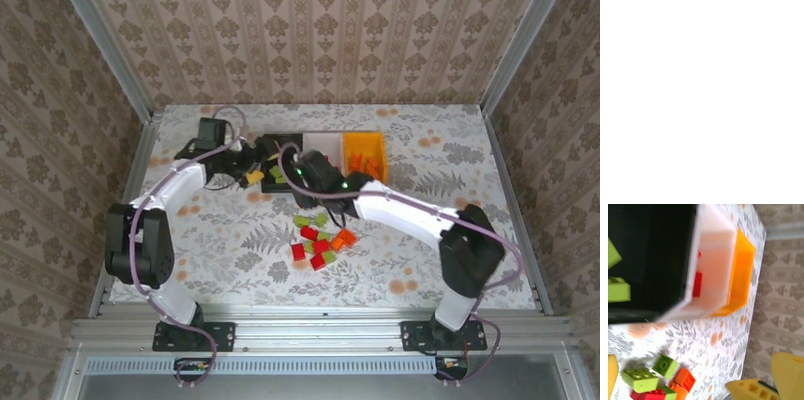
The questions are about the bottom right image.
For the TCP to aim directly at the black bin at 653,253, the required in-plane correction is 0.055 m to the left and 0.037 m up.
The approach-axis offset between the TCP and the black bin at 653,253 is 0.159 m.
